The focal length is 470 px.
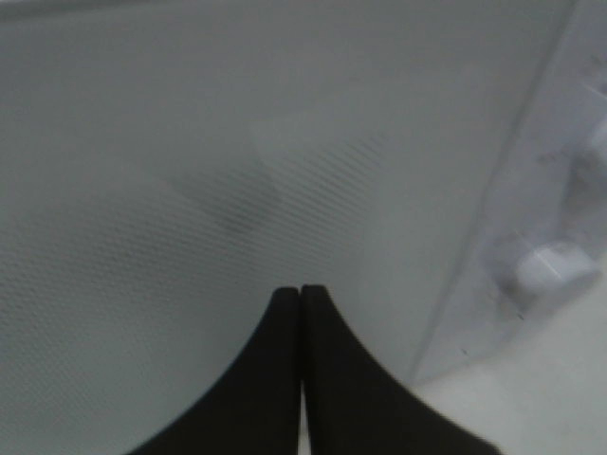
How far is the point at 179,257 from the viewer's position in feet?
0.47

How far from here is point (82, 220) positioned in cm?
12.4

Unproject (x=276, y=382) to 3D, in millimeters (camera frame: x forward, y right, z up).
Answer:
(77, -4, -29)

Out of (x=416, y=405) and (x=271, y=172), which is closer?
(x=416, y=405)

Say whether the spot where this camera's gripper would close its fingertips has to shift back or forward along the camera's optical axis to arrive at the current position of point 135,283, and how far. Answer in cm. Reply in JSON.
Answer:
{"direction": "forward", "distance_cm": 2.3}

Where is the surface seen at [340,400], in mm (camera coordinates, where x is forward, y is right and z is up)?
(71, 6, -29)

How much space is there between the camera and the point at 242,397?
7.2cm

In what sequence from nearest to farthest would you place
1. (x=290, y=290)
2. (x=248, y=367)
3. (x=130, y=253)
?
1. (x=248, y=367)
2. (x=290, y=290)
3. (x=130, y=253)

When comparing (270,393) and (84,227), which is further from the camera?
(84,227)

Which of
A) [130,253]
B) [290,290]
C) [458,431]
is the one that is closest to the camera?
[458,431]

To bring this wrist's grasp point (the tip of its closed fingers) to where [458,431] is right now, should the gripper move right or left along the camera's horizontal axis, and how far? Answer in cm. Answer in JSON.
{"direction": "right", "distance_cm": 2.0}

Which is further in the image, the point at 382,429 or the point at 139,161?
the point at 139,161

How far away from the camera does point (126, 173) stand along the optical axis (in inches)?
4.74

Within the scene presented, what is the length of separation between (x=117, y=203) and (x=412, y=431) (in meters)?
0.09

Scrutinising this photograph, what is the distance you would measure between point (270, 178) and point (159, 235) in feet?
0.12

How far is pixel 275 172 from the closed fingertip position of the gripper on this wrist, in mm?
47

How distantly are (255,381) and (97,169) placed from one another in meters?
0.07

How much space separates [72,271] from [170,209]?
0.105 ft

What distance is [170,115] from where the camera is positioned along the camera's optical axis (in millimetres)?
116

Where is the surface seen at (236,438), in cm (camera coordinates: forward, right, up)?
(6.1, -0.8, -3.0)

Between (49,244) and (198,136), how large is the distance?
48 mm

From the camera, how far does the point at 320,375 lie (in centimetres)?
7.8

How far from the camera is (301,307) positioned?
10.4 centimetres

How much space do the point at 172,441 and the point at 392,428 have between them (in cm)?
2.9

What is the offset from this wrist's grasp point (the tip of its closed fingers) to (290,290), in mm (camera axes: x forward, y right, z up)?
(-5, -3, 11)

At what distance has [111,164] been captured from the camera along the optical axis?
11.7cm

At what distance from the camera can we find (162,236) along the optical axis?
137 millimetres
